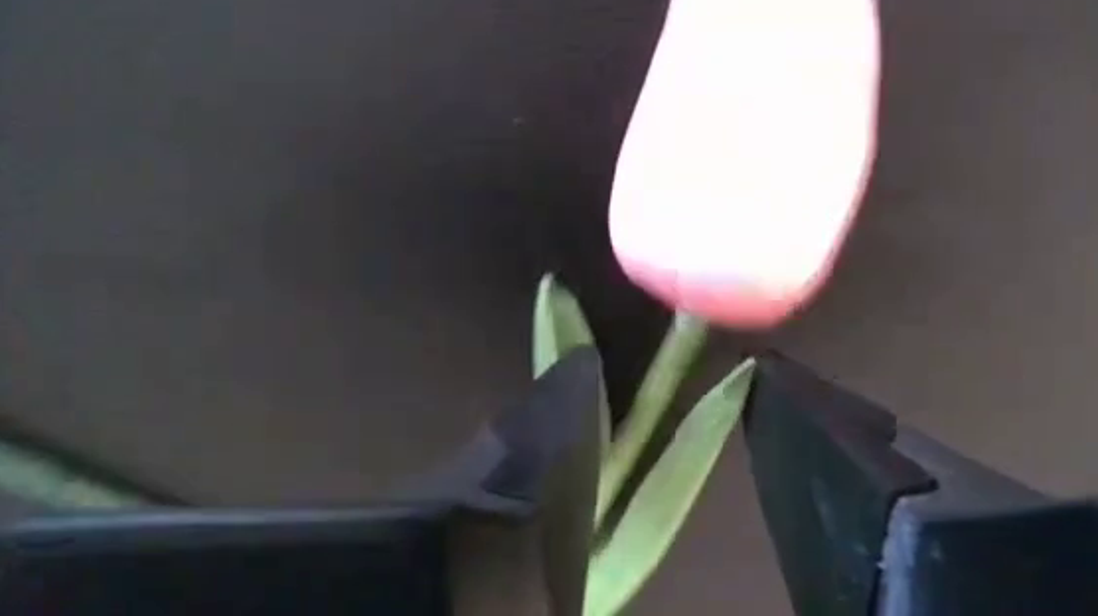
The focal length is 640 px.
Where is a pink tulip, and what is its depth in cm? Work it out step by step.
Location: (751, 135)
Edge pixels: (644, 86), (871, 162)
Span in the image = sqrt((871 - 644)^2 + (162 - 86)^2) = 239 px
Real span: about 3.3 cm
Depth = focal length * real span / span in the image = 640 * 3.3 / 239 = 8.8 cm
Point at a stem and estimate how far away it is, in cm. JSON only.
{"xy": [648, 397], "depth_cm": 11.1}
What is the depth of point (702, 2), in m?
0.087
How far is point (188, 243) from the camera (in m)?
0.104
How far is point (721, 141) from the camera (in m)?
0.084
